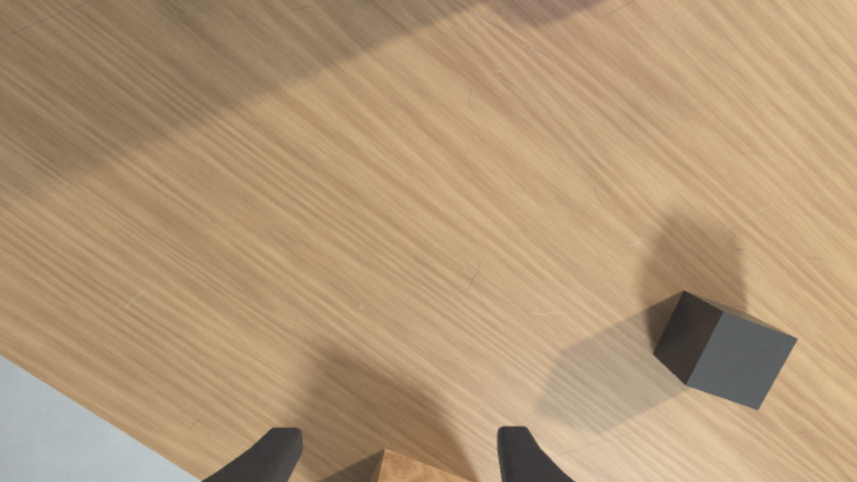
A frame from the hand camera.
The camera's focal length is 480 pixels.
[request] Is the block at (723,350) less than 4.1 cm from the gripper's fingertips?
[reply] no
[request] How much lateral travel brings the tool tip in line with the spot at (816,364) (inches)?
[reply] right 5.2 in
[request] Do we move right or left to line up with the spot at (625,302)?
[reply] right
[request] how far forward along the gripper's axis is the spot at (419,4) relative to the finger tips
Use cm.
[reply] 7.3 cm
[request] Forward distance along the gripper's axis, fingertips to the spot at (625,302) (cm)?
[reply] 7.3 cm
